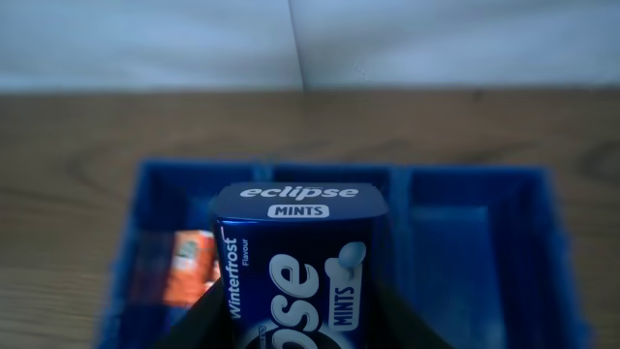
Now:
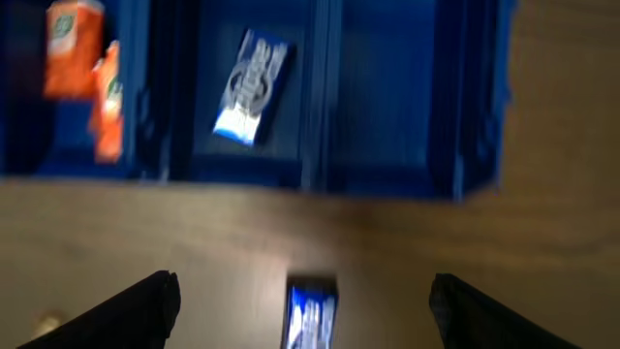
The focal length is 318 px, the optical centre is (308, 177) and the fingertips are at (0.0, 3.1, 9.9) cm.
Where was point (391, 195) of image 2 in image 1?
out of view
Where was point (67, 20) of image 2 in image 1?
[190, 244]
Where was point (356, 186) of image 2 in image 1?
out of view
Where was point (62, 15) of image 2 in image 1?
[187, 240]
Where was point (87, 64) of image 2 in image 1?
[202, 279]
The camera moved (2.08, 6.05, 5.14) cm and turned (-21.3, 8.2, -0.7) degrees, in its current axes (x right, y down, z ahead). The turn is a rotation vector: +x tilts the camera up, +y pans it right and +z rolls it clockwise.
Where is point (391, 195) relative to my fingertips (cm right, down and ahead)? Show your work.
In image 1: out of view, so can't triangulate
Depth ≈ 22.3 cm
Right of the camera = (x - centre x) * depth / focal length = (391 - 308) * 22.3 / 318 = 5.8 cm
Down from the camera = (y - centre y) * depth / focal length = (195 - 177) * 22.3 / 318 = 1.3 cm
From the fingertips = (right, down, depth) - fingertips = (5.8, 1.3, 22.3) - (0.0, 3.1, 9.9) = (5.8, -1.8, 12.4) cm
If I closed now, would that point be between the fingertips? no
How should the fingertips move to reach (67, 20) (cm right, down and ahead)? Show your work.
In image 1: (190, 244)
Lens distortion: small
Corrected for the turn = (190, 244) rotated by (21.3, -8.2, 0.7) degrees = (136, 123)
Shift in y = 123 - 20 = 103 px
Pixels from centre = 123 - 177 = -54 px
Depth = (focal length * move down - pixels from centre * move ahead) / shift = (318 * 6.05 - (-54) * 5.14) / 103 = (1923.9 - (-277.56)) / 103 = 2201.46 / 103 = 21.4 cm
Right of the camera ≈ -16.4 cm
Down from the camera ≈ -10.7 cm
From the fingertips = (right, down, depth) - fingertips = (-16.4, -10.7, 21.4) - (0.0, 3.1, 9.9) = (-16.4, -13.8, 11.5) cm
If I closed now, would that point be between the fingertips? no
